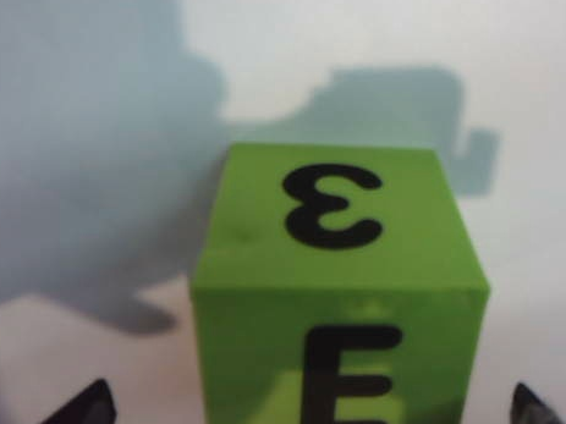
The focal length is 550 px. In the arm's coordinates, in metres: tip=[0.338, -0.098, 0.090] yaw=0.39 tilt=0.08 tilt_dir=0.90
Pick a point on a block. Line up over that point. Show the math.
Block: at (341, 290)
Where the gripper would land: (310, 381)
Gap right in the picture: about 0.006 m
Gap up in the picture: about 0.019 m
Picture right, in the arm's axes = (cos(yaw), sin(yaw)) = (cos(0.39), sin(0.39)) = (0.925, 0.380)
Picture up, in the arm's axes = (-sin(yaw), cos(yaw)) = (-0.380, 0.925)
Move = gap right * picture right + gap up * picture up = 0.006 * (0.925, 0.380) + 0.019 * (-0.380, 0.925) = (-0.002, 0.020) m
New position = tip + move = (0.338, -0.098) + (-0.002, 0.020) = (0.336, -0.078) m
Length of the move = sqrt((-0.002)^2 + 0.020^2) = 0.02010 m
Lined up already (within 0.02 m)? 0.02010 >= 0.02, so no
